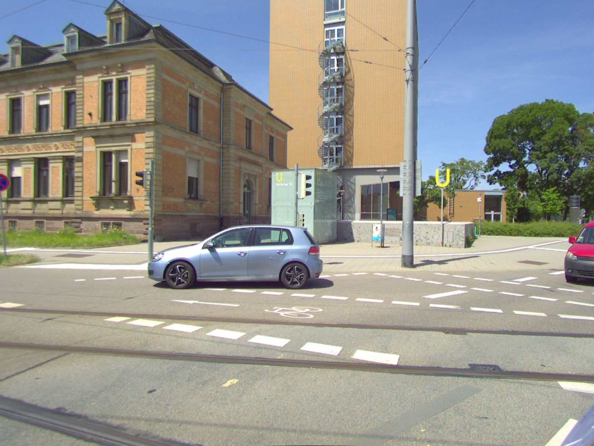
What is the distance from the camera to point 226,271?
839 cm

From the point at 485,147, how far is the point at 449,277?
2575 inches

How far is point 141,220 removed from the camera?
21.3m

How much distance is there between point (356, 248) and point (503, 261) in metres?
6.93

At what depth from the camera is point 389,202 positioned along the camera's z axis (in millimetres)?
43952

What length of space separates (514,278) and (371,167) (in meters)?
35.4

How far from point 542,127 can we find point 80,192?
59806mm

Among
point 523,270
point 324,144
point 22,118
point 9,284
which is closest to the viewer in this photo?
point 9,284

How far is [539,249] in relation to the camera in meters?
20.1

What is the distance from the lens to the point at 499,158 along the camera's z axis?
62589mm

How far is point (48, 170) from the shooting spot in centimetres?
2501

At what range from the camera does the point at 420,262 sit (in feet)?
46.3

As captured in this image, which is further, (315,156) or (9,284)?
(315,156)

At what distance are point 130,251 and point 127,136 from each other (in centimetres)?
809

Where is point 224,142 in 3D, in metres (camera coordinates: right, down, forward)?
(-5.33, -5.76, 27.44)

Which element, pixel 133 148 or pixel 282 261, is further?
pixel 133 148

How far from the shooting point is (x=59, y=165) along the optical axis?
24647 mm

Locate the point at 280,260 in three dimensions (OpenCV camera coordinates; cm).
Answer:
(-37, 82, 847)

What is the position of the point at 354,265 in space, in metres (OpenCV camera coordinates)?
(2.09, 1.46, 13.21)

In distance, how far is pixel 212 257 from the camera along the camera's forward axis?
836cm

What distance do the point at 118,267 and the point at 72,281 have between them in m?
2.88

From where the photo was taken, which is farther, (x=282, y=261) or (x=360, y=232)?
(x=360, y=232)

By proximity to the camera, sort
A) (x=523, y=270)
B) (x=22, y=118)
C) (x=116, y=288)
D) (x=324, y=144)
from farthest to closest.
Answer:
(x=324, y=144) > (x=22, y=118) > (x=523, y=270) > (x=116, y=288)
